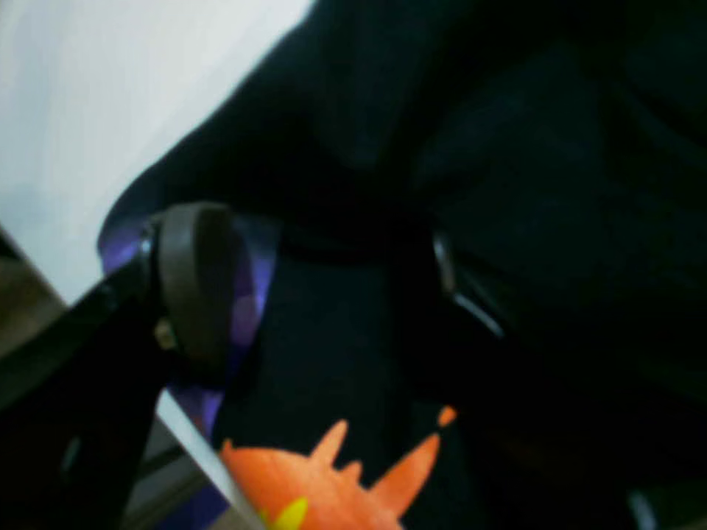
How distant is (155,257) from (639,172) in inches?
5.46

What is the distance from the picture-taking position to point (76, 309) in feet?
0.23

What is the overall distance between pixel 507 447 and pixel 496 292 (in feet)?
0.09

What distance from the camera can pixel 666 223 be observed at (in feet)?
0.41

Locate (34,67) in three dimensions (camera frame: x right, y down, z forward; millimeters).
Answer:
(-148, -92, 171)

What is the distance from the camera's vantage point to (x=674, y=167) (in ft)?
0.42

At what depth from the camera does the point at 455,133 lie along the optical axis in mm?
141

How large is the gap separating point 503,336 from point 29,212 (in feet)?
0.65

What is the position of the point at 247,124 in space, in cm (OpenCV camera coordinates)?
(-3.8, -5.1, 14.2)

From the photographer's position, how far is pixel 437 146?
141mm

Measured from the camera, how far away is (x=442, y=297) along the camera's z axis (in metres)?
0.08

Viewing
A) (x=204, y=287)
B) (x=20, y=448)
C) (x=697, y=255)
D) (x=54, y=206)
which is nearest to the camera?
(x=20, y=448)

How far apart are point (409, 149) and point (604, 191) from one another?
2.39 inches

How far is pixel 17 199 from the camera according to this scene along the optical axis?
0.17 meters

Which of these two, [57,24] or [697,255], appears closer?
[697,255]

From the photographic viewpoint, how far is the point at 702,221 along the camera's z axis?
0.12 m

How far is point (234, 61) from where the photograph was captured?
0.15 m

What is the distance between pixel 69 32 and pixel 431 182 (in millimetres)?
175

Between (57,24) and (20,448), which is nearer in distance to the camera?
(20,448)

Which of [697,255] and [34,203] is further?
[34,203]

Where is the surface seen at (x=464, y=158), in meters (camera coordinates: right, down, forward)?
(0.036, -0.036, 0.140)

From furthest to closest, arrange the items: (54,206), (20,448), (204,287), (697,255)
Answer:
(54,206), (697,255), (204,287), (20,448)

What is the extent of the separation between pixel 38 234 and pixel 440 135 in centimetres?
17.3
